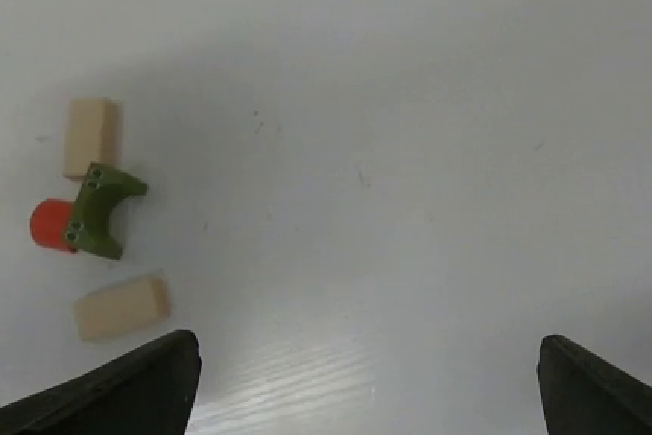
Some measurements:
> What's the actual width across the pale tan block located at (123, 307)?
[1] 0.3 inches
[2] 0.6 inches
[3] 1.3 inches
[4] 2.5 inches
3
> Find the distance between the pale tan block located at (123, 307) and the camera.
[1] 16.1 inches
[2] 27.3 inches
1
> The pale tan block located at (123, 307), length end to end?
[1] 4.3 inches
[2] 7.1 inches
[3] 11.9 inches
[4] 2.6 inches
4
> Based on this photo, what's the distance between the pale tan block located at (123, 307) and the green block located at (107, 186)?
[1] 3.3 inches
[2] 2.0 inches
1
